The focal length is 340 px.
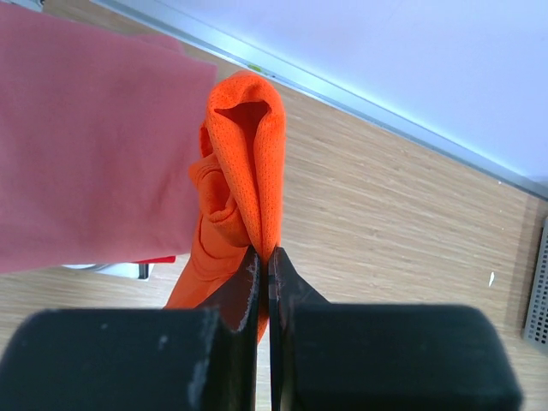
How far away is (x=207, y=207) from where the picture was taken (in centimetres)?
14.8

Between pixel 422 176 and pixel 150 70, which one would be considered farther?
pixel 422 176

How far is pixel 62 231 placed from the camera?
287mm

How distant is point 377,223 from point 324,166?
131 mm

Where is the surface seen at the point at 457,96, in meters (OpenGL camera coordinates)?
(0.239, 0.145, -0.435)

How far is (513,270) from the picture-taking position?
2.235 ft

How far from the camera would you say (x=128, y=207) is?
1.025ft

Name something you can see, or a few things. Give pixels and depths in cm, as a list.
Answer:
- folded salmon-pink t-shirt [86, 145]: 29.3 cm
- orange t-shirt [245, 163]: 12.8 cm

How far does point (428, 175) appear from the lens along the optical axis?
0.575 metres

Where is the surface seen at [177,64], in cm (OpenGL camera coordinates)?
(-9.3, 13.6, -31.9)

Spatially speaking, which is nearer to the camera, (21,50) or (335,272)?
(21,50)

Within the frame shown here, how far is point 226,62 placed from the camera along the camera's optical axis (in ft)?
1.410

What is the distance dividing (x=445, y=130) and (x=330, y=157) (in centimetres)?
22.1

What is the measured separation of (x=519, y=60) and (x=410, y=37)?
0.368 feet

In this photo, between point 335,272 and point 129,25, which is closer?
point 129,25

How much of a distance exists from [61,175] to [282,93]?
0.290 m

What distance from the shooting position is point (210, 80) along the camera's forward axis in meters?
0.331

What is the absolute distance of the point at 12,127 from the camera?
0.887 feet
